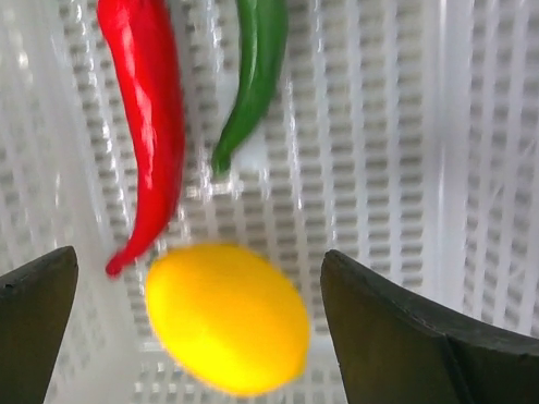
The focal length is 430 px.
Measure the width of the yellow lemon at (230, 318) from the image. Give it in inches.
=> Maybe 2.8 in.
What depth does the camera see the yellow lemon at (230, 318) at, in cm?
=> I'd say 19.8 cm.
